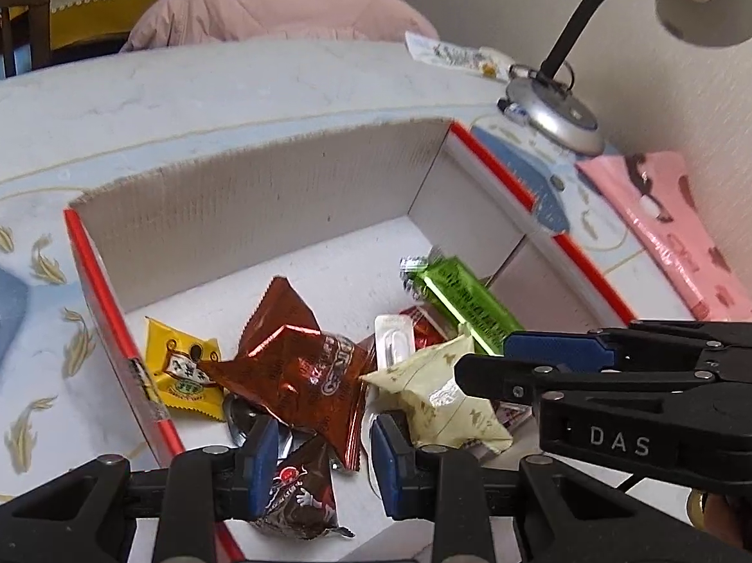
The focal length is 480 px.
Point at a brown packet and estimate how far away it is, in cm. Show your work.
Location: (305, 373)
Edge pixels: (246, 328), (361, 426)
Apparent size = √((361 - 246)² + (426 - 328)²) = 151 px
Real size ≈ 8.6 cm
Depth = focal length × real size / apparent size = 480 × 8.6 / 151 = 27.3 cm
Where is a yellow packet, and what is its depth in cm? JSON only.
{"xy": [183, 370], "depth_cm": 25.7}
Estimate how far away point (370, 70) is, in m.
0.576
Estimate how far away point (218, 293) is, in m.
0.328
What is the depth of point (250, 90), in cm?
48.2
